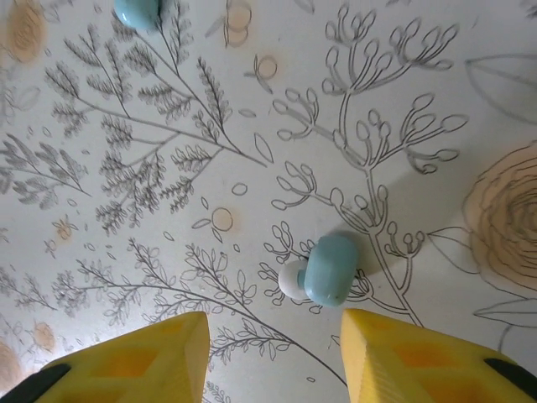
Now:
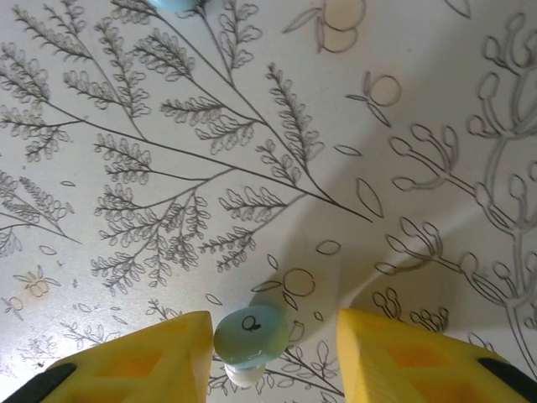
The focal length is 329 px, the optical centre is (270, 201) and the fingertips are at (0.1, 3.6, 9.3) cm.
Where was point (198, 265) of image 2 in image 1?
[159, 209]
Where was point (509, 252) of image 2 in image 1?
[365, 185]
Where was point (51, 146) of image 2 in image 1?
[78, 127]
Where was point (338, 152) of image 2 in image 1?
[241, 115]
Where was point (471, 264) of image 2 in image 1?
[339, 198]
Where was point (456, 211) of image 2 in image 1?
[322, 153]
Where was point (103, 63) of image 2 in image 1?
[108, 68]
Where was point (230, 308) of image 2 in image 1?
[179, 243]
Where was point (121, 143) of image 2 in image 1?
[115, 121]
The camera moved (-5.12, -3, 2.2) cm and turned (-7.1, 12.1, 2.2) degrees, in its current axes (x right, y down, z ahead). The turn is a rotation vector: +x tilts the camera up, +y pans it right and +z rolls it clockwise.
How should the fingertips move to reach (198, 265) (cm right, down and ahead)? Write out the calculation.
In image 1: (159, 209)
Lens distortion: small
Corrected for the turn = (159, 209) rotated by (7.1, -12.1, -2.2) degrees = (73, 173)
Parallax in x = 73 - 198 = -125 px
Pixels from centre = 73 - 270 = -197 px
Depth = (focal length × move right - pixels from centre × move ahead) / parallax = (329 × (-5.12) - (-197) × 2.2) / (-125) = (-1684.48 - (-433.4)) / (-125) = -1251.08 / (-125) = 10.0 cm
Right of the camera = (x - centre x) × depth / focal length = (198 - 270) × 10.0 / 329 = -2.2 cm
Down from the camera = (y - centre y) × depth / focal length = (265 - 201) × 10.0 / 329 = 1.9 cm
Offset = (right, down, depth) - fingertips = (-2.2, 1.9, 10.0) - (0.1, 3.6, 9.3) = (-2.3, -1.7, 0.7) cm
Would closing now pinch that exact spot? maybe
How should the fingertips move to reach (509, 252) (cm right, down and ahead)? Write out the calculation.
In image 1: (365, 185)
Lens distortion: small
Corrected for the turn = (365, 185) rotated by (7.1, -12.1, -2.2) degrees = (292, 143)
Parallax in x = 292 - 509 = -217 px
Pixels from centre = 292 - 270 = 22 px
Depth = (focal length × move right - pixels from centre × move ahead) / parallax = (329 × (-5.12) - 22 × 2.2) / (-217) = (-1684.48 - 48.4) / (-217) = -1732.88 / (-217) = 8.0 cm
Right of the camera = (x - centre x) × depth / focal length = (509 - 270) × 8.0 / 329 = 5.8 cm
Down from the camera = (y - centre y) × depth / focal length = (252 - 201) × 8.0 / 329 = 1.2 cm
Offset = (right, down, depth) - fingertips = (5.8, 1.2, 8.0) - (0.1, 3.6, 9.3) = (5.7, -2.4, -1.3) cm
Would closing now pinch that exact spot? no
